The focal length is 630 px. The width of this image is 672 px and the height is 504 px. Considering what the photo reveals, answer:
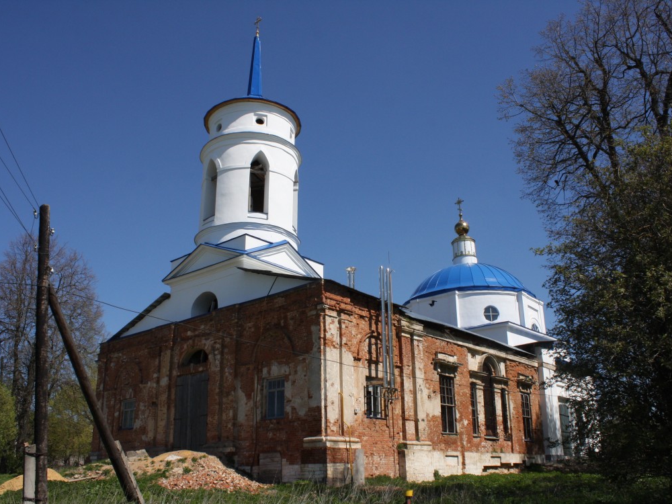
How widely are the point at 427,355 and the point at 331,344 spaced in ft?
14.7

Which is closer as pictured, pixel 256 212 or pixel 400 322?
pixel 400 322

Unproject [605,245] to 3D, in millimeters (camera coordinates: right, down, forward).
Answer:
(5468, -130, 12727)

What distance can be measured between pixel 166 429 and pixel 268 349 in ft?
15.5

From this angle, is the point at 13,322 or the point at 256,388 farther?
the point at 13,322

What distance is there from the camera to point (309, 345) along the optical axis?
1643 centimetres

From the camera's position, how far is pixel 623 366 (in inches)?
460

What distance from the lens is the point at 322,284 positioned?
16.6 meters

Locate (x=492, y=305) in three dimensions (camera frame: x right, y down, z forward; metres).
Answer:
(7.61, 2.59, 30.46)

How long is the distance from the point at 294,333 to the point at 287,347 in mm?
412

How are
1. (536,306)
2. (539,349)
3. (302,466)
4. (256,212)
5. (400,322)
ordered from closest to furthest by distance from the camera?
(302,466), (400,322), (256,212), (539,349), (536,306)

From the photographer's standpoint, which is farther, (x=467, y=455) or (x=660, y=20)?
(x=467, y=455)

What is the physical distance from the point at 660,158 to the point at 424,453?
400 inches

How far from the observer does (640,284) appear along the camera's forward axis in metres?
11.6

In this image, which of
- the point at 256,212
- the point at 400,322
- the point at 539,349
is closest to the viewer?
the point at 400,322

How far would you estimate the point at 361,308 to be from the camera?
17759mm

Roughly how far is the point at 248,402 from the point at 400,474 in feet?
15.0

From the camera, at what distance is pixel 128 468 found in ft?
34.6

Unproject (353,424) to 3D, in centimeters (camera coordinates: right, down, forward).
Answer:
(44, 444, 1622)

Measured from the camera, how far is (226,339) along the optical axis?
18596mm

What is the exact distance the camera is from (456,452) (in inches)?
783

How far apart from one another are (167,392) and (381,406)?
6948 mm

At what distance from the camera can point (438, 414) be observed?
19313 mm
